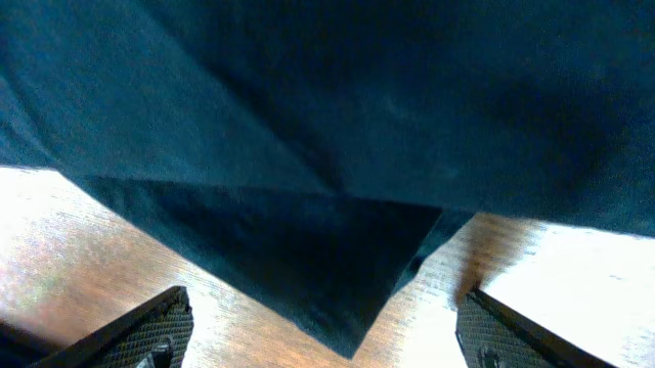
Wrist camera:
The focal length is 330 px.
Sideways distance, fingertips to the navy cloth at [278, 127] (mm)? Approximately 12 mm left.
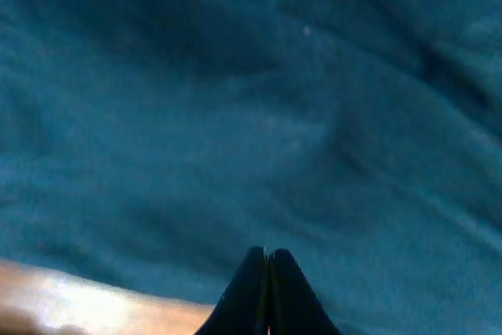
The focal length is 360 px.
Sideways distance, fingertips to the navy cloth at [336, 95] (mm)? Approximately 28 mm right.
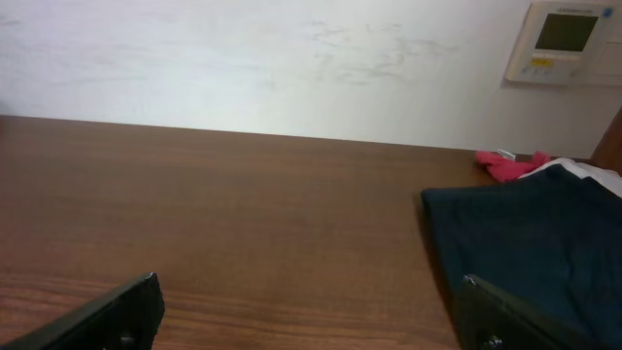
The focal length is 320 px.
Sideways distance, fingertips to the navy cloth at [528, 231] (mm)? Approximately 251 mm right.
